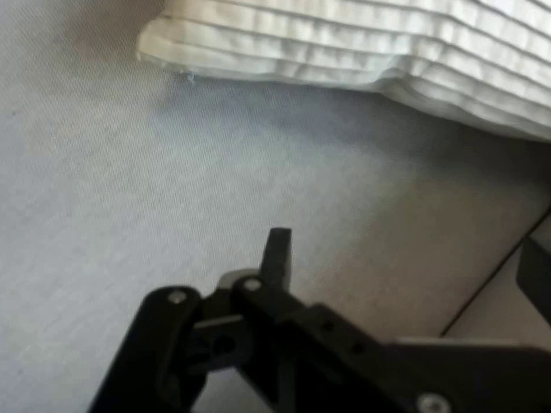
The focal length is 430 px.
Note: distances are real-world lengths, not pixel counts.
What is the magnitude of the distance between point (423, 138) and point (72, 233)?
0.275 meters

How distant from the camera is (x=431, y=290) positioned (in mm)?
353

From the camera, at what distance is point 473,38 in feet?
0.835

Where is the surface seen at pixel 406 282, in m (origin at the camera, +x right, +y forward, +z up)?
(0.110, 0.350, -0.064)

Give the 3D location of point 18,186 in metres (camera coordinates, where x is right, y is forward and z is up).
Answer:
(-0.165, 0.296, 0.013)

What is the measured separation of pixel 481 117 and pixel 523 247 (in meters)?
0.176

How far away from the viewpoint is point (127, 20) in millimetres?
312

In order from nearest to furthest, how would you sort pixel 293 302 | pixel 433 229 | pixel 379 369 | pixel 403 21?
1. pixel 379 369
2. pixel 293 302
3. pixel 403 21
4. pixel 433 229

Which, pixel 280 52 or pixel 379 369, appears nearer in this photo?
pixel 379 369

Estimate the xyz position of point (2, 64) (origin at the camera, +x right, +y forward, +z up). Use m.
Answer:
(-0.174, 0.295, 0.091)

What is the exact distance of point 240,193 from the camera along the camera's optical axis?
1.075 ft

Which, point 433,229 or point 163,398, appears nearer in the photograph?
point 163,398

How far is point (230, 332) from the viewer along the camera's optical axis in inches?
4.55

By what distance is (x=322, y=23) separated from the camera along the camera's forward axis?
24.7 cm

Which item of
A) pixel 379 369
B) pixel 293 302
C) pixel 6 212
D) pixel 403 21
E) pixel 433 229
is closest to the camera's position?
pixel 379 369

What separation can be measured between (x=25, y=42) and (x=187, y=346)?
28.0 centimetres

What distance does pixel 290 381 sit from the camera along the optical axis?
9.9 centimetres

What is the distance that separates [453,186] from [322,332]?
30.4cm

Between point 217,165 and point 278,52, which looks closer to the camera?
point 278,52

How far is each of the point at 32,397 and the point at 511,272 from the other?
0.372 metres

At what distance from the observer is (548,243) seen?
137mm

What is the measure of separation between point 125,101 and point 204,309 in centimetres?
23.6

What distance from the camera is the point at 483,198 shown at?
0.357m
